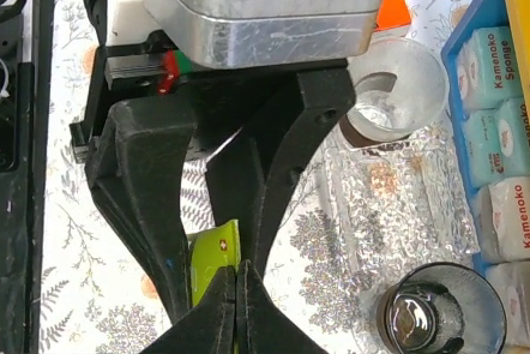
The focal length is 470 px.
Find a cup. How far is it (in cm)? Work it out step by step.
Pixel: (398, 77)
Opposite edges: (396, 39), (396, 139)
Span in pixels = 139 - 39 = 100 px
Real span ~ 8.1 cm
Distance from the camera = focal length * real span / span in pixels = 470 * 8.1 / 100 = 38.1 cm
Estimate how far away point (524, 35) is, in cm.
34.3
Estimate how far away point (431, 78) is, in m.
0.387
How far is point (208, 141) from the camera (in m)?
0.185
